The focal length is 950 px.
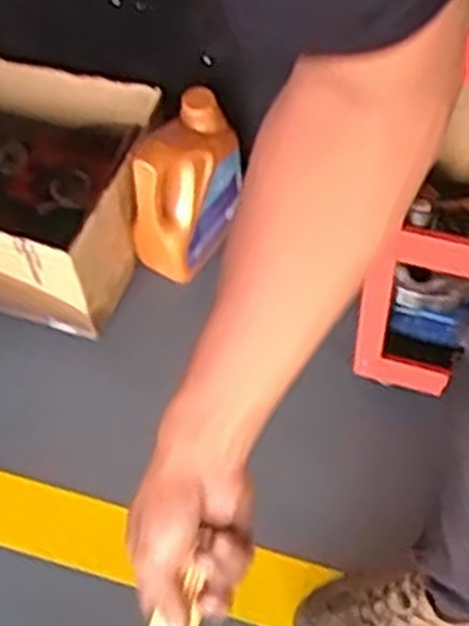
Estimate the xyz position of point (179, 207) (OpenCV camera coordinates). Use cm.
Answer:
(-8.8, -17.1, 152.4)

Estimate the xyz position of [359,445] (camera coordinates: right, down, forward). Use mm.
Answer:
(184, 194, 1415)

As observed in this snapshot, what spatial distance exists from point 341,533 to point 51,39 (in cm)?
92.0

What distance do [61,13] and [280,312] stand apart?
111.1 cm

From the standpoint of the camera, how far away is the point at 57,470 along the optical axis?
1549 millimetres

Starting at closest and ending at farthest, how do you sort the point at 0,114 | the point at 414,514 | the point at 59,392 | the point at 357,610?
the point at 357,610, the point at 414,514, the point at 59,392, the point at 0,114

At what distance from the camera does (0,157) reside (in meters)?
1.78

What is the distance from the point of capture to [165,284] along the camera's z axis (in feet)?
5.36

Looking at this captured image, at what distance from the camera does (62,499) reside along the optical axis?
1539 mm

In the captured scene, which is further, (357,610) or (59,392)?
(59,392)

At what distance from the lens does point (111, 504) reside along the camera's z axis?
5.114 ft

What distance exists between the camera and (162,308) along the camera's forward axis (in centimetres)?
163.4

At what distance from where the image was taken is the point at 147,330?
1.63 metres

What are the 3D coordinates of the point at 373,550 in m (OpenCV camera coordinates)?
(0.198, 0.335, 1.373)

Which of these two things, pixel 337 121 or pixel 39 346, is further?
pixel 39 346

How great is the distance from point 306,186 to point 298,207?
0.01 meters

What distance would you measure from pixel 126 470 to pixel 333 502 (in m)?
0.38

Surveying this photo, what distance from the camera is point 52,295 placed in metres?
1.51

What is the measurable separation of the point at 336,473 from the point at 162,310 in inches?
17.14

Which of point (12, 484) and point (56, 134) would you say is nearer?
point (12, 484)

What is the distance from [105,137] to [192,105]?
0.40 m

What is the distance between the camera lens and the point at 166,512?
62.5cm

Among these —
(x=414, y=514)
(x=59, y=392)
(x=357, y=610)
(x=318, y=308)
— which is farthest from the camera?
(x=59, y=392)
